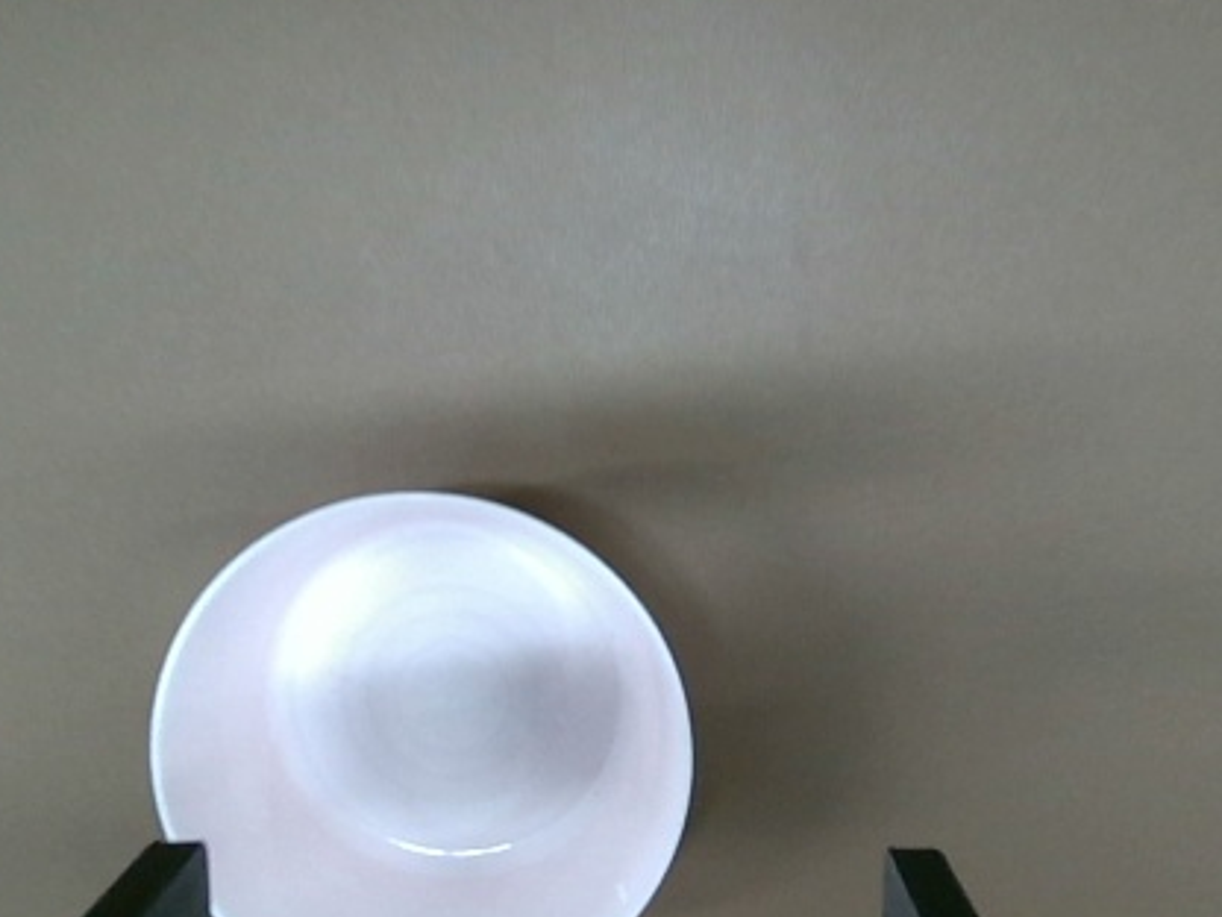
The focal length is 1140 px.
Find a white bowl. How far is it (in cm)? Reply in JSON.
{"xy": [421, 733], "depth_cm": 29.5}
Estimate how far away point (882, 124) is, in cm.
28.1
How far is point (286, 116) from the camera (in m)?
0.281
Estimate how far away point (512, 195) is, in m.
0.283
